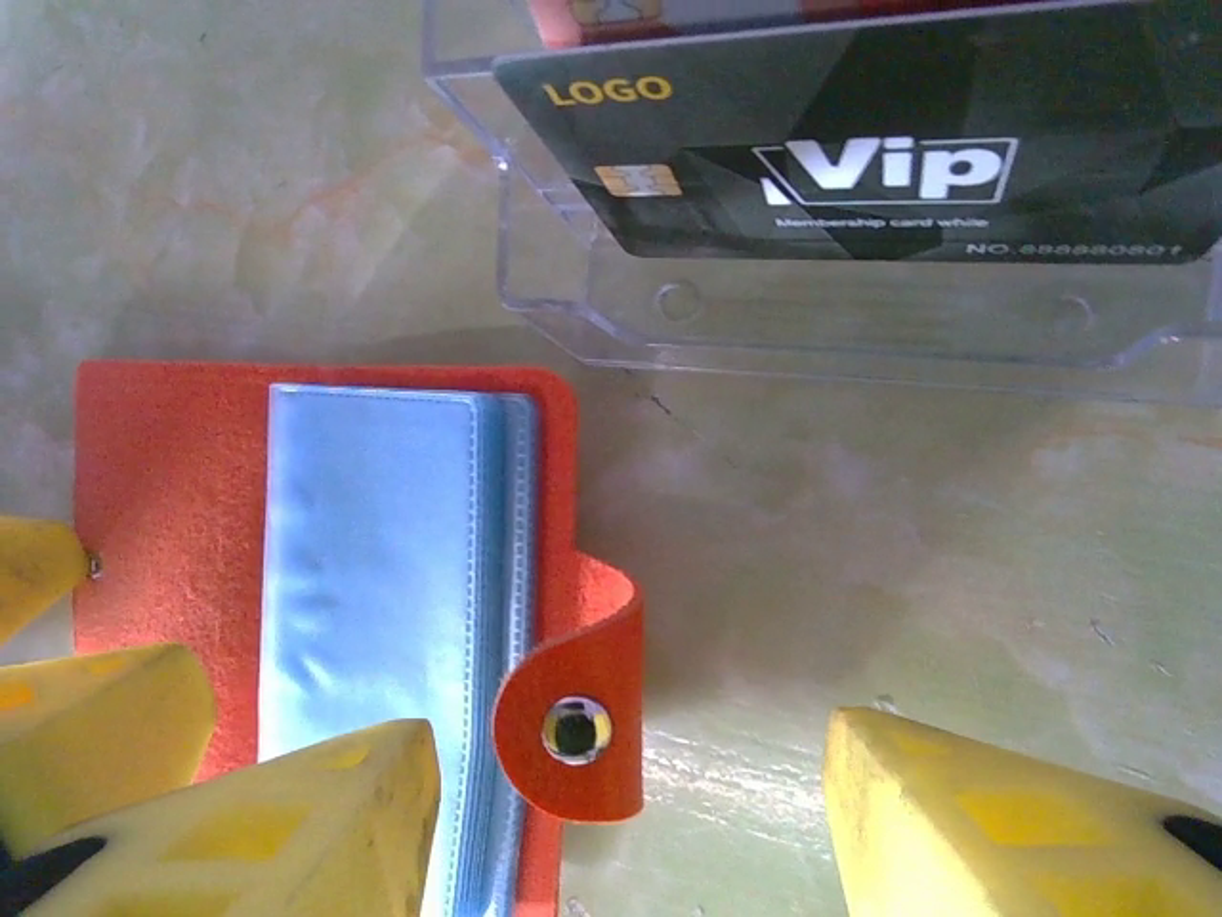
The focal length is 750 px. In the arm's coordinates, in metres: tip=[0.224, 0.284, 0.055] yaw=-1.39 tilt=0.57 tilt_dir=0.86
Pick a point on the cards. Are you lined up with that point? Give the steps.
Cards: pixel (841, 172)
Where the gripper would land: (720, 661)
Offset right in the picture: about 0.025 m
Offset up in the picture: about 0.073 m
Picture right, in the arm's axes = (cos(yaw), sin(yaw)) = (cos(-1.39), sin(-1.39)) = (0.180, -0.984)
Picture up, in the arm's axes = (-sin(yaw), cos(yaw)) = (0.984, 0.180)
Move = offset right * picture right + offset up * picture up = 0.025 * (0.180, -0.984) + 0.073 * (0.984, 0.180) = (0.076, -0.011) m
New position = tip + move = (0.224, 0.284) + (0.076, -0.011) = (0.300, 0.273) m
Distance to move = sqrt(0.076^2 + (-0.011)^2) = 0.077 m
Lined up (within 0.02 m)? 0.077 >= 0.02, so no
